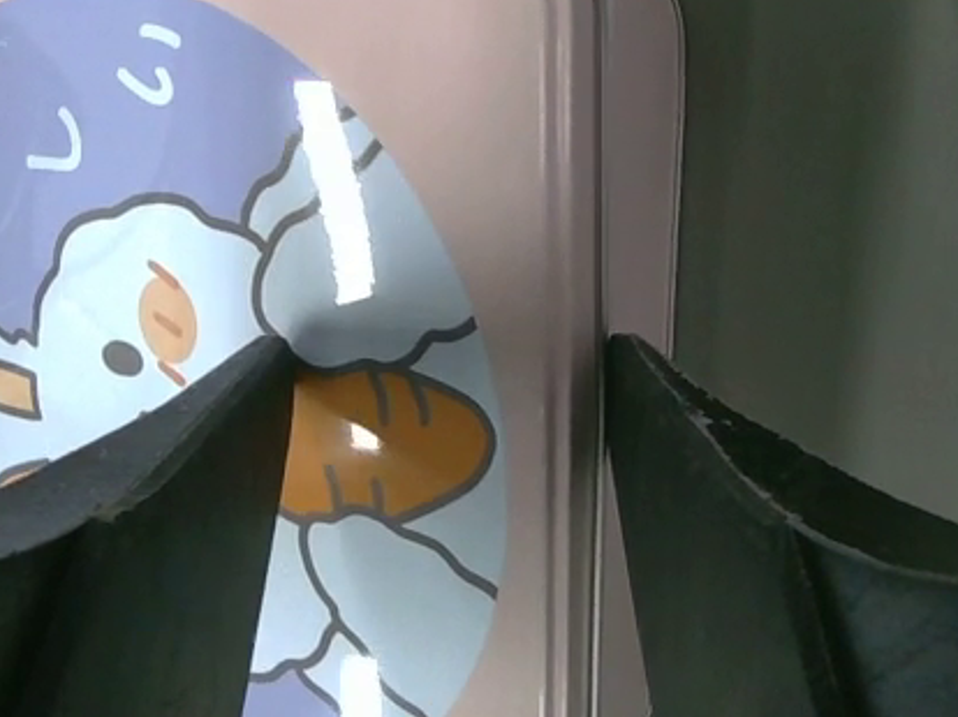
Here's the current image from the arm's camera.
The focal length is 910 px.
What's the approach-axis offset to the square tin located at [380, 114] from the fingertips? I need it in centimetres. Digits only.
1.9
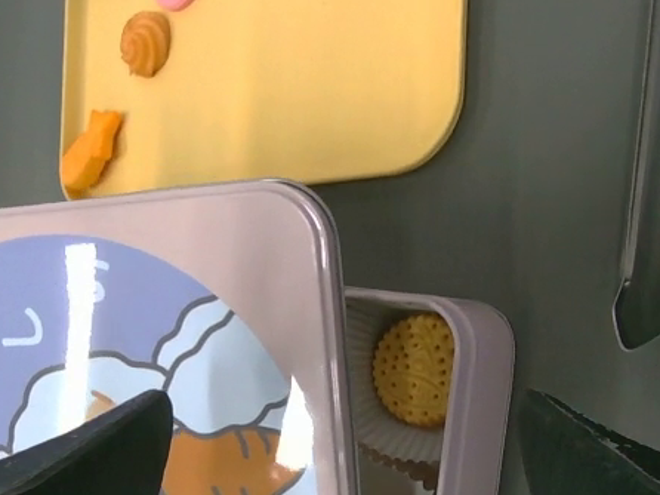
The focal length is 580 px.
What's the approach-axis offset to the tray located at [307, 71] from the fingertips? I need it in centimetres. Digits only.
21.9
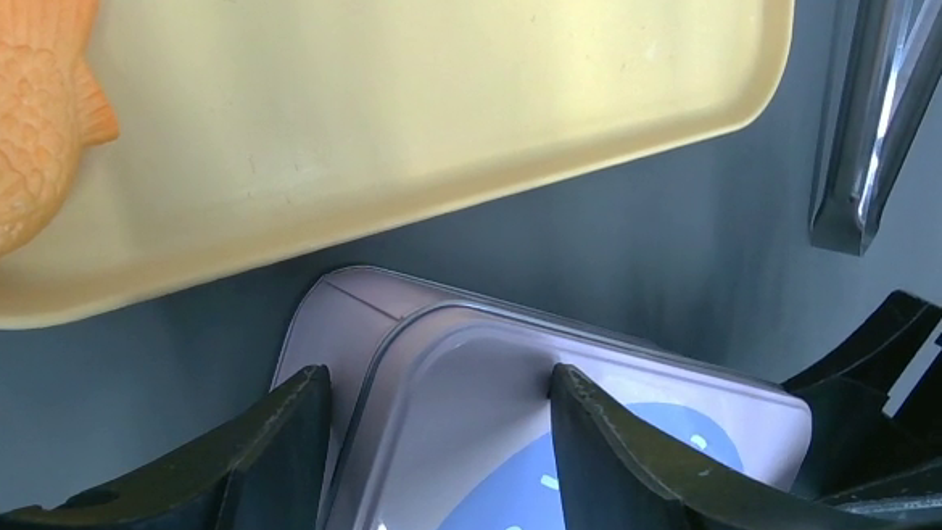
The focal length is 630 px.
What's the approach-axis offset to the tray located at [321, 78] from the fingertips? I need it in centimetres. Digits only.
6.5
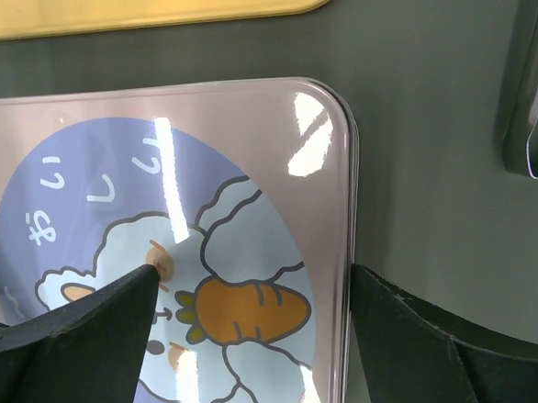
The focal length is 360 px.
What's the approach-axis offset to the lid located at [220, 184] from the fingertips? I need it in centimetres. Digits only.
2.2
